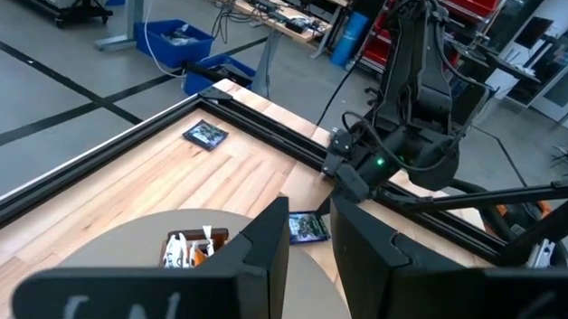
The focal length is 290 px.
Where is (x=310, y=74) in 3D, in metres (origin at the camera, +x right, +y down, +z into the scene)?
(0.317, -1.010, 3.483)

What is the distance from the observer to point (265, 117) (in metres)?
0.682

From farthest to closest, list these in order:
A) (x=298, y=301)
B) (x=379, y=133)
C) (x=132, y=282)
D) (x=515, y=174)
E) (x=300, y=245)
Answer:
(x=515, y=174) > (x=379, y=133) > (x=300, y=245) > (x=298, y=301) > (x=132, y=282)

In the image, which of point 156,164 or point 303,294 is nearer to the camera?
point 303,294

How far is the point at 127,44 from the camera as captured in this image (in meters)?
2.448

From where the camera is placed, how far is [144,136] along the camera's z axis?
0.507 metres

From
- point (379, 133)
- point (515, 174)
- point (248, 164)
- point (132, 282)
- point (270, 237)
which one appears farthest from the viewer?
point (515, 174)

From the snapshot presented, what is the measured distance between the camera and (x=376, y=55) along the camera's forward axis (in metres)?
3.788

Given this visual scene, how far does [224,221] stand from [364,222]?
385mm

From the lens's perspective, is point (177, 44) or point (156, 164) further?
point (177, 44)

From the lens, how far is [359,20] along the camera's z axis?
354.7 cm

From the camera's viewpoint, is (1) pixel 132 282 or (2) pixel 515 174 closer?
(1) pixel 132 282

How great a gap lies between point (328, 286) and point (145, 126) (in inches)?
15.96

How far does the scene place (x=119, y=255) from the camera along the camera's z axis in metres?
0.349

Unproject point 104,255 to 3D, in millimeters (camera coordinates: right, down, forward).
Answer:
(-212, 113, 342)

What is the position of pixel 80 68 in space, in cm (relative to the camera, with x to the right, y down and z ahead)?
(-142.1, -63.9, 203.3)

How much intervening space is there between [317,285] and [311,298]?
2.3 centimetres

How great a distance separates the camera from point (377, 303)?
6.5 cm

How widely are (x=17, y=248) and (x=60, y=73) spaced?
6.816ft

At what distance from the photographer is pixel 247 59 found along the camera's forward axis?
309.5 cm

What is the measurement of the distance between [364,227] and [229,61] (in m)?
2.612

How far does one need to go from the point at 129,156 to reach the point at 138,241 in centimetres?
16.1

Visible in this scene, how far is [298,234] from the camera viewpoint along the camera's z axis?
466 millimetres
